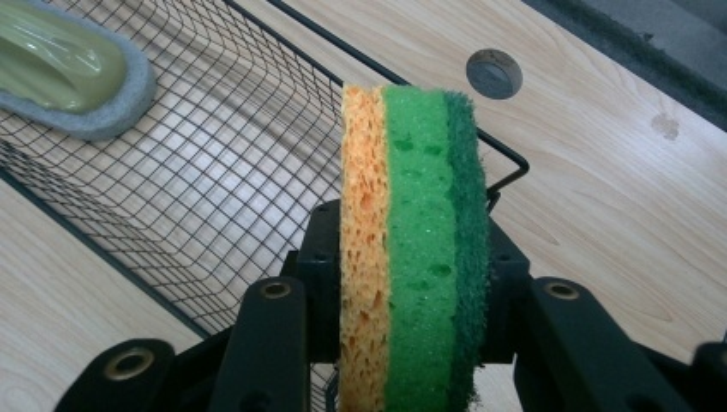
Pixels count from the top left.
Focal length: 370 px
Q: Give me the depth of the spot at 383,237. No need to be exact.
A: ~7 cm.
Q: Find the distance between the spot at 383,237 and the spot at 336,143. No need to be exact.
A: ~22 cm.
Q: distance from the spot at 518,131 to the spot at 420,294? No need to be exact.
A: ~27 cm.
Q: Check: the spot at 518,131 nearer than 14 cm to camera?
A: No.
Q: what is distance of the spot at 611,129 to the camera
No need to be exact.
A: ~31 cm.
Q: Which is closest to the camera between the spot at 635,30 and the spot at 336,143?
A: The spot at 336,143.
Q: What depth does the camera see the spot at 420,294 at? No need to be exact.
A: ~6 cm.
